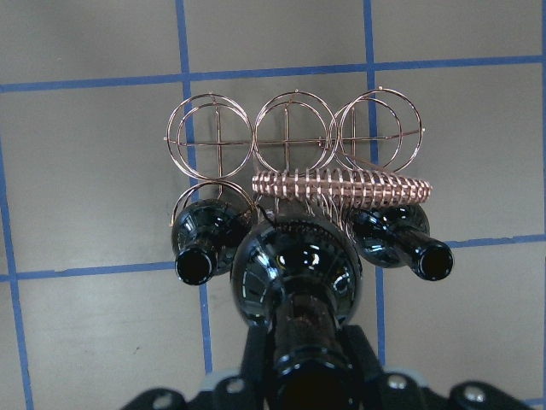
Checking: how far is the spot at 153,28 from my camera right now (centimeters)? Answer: 48.9 cm
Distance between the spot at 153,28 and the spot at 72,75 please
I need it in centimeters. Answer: 11.8 cm
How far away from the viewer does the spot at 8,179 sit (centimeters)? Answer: 49.9 cm
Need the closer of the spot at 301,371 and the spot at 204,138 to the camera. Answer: The spot at 301,371
